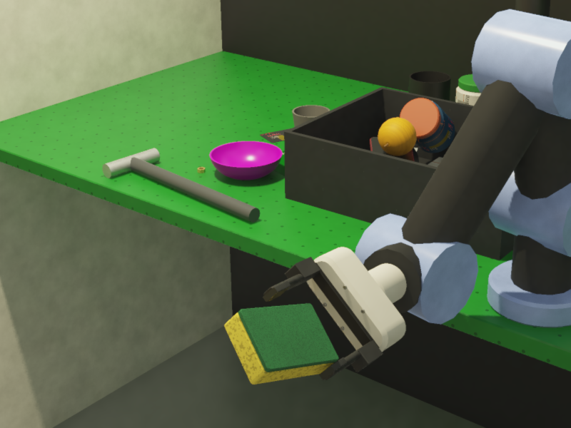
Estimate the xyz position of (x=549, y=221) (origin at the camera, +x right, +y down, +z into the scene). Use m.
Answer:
(0.331, 0.009, 1.294)

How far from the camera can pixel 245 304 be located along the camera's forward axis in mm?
2874

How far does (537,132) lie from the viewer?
1.25 metres

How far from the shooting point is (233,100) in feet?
7.36

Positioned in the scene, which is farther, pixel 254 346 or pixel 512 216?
pixel 512 216

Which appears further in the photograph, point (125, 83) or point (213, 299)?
point (213, 299)

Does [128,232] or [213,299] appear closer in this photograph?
[128,232]

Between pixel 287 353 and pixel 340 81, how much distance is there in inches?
54.73

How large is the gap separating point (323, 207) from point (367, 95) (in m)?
0.28

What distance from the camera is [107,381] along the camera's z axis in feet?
8.49

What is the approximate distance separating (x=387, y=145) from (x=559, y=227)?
458 millimetres

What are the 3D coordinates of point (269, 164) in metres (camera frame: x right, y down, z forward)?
(-0.028, -0.086, 1.791)

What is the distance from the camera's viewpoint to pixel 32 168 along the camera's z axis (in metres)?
1.94

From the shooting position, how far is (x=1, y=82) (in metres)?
2.11

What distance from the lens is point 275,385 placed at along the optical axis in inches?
103.62

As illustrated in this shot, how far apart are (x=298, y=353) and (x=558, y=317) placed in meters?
0.45

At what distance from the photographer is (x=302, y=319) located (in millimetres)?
1093

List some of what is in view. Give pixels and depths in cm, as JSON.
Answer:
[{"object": "hammer", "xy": [179, 183], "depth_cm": 176.5}, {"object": "sponge", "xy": [280, 342], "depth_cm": 104.8}]
